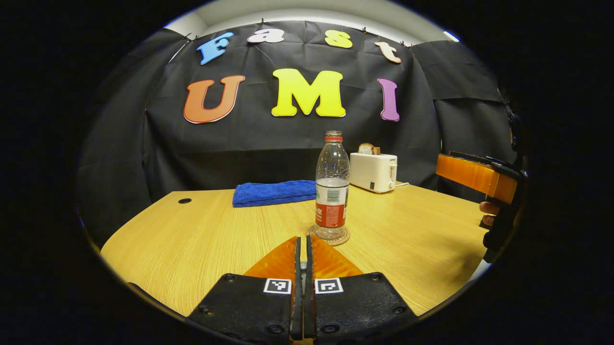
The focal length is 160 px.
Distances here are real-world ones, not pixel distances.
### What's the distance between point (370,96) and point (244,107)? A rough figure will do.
Approx. 64 cm.

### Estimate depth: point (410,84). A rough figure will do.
Approx. 67 cm.

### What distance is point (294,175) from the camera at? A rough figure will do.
Approx. 68 cm.

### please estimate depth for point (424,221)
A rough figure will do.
Approx. 29 cm.

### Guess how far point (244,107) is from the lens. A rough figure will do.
Approx. 59 cm.

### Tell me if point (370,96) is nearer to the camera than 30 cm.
No.

